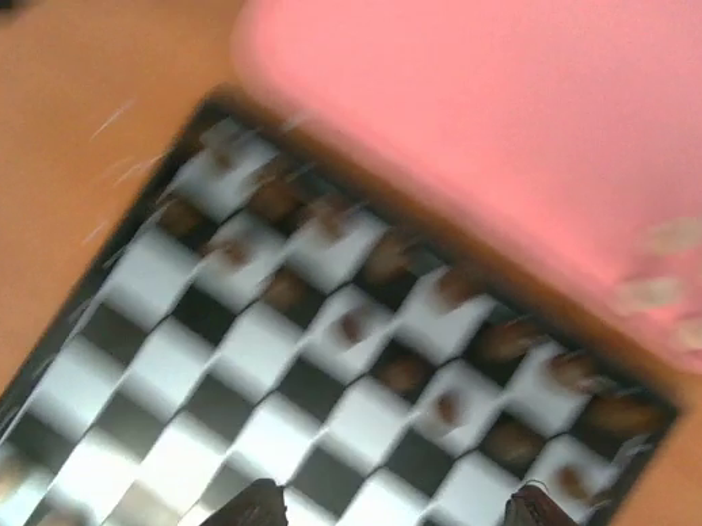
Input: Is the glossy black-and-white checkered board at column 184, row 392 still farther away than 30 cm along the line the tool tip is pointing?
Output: Nope.
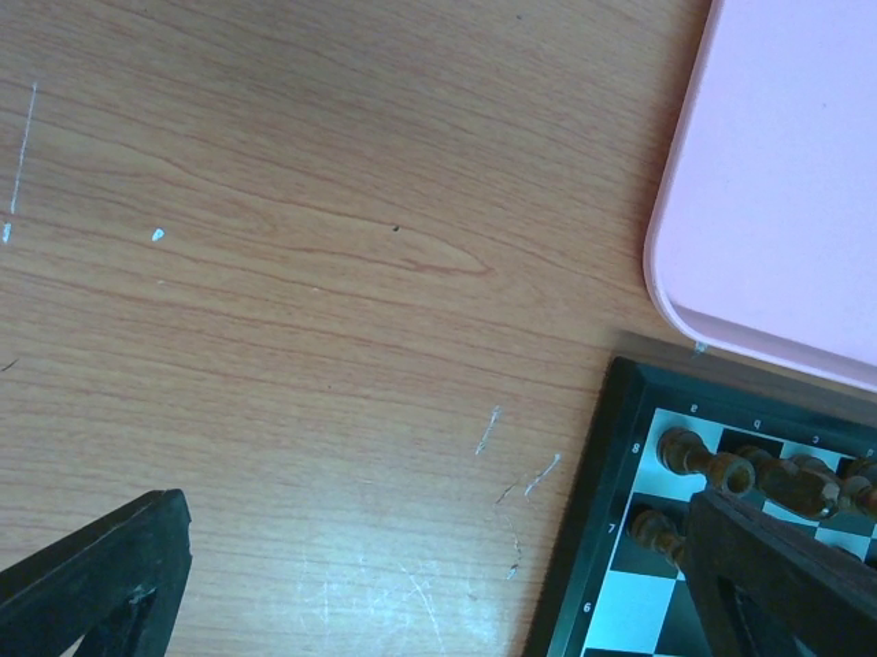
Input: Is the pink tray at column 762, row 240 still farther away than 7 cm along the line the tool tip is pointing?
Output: Yep.
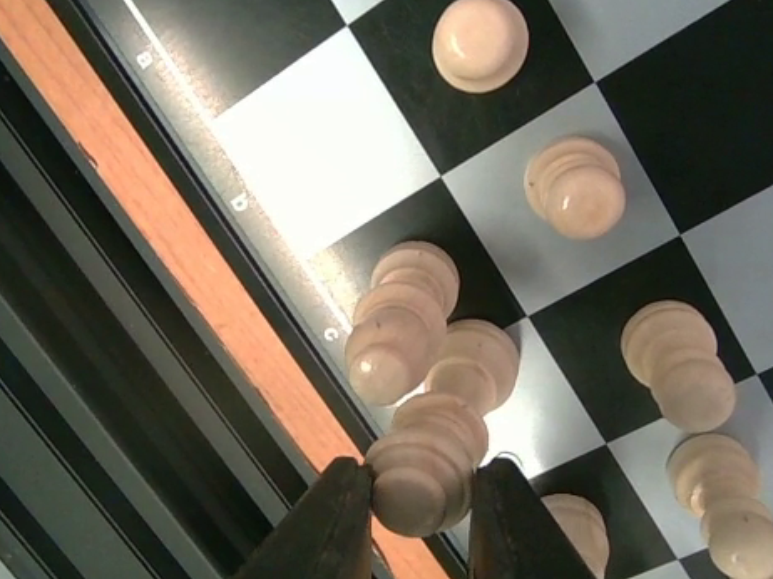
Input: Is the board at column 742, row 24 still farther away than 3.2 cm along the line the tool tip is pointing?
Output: Yep.
